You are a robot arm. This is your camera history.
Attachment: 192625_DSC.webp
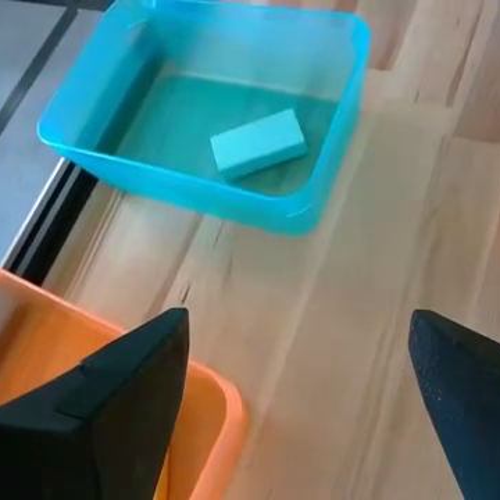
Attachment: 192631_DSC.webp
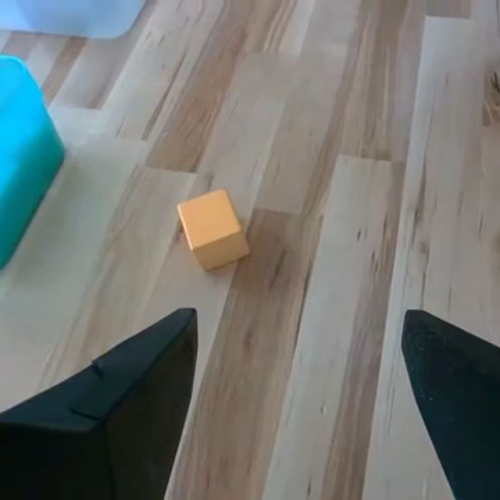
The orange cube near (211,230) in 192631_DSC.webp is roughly 1.2 inches across.
